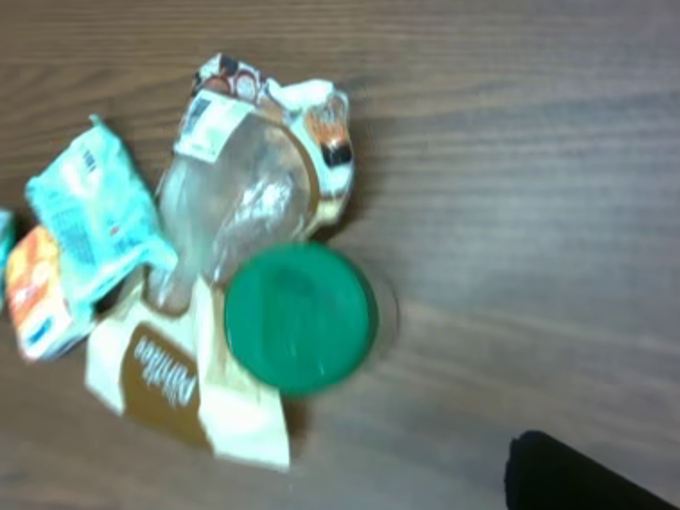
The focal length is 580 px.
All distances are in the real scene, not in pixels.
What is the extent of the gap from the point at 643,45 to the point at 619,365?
15.5 centimetres

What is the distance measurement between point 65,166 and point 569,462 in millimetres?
353

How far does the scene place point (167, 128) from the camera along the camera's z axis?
367 mm

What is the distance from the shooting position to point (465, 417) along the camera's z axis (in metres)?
0.312

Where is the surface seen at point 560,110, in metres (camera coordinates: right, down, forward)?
(0.109, -0.073, 0.314)

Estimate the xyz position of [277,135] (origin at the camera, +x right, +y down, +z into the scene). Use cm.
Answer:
(-3.3, -6.1, 29.6)

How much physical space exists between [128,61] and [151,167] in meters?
0.079

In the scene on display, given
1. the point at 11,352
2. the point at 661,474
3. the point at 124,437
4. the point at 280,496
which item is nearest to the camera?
the point at 661,474

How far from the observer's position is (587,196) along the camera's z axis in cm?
30.8

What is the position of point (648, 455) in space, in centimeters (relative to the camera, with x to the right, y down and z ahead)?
(13.9, 9.2, 29.3)

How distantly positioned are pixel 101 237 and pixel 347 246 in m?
0.149

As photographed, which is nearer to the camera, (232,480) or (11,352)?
(232,480)

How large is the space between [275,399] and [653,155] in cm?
21.7

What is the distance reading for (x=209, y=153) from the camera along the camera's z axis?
0.310 m

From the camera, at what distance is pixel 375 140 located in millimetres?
334

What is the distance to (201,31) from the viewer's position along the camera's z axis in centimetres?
36.7

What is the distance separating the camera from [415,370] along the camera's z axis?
0.319 metres

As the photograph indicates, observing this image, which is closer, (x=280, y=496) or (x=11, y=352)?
(x=280, y=496)

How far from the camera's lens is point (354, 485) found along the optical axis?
32.1 cm

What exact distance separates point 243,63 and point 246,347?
0.192 m

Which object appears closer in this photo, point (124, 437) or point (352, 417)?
point (352, 417)

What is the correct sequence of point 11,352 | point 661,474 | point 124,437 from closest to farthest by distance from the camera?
point 661,474, point 124,437, point 11,352

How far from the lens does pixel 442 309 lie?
31.9 cm
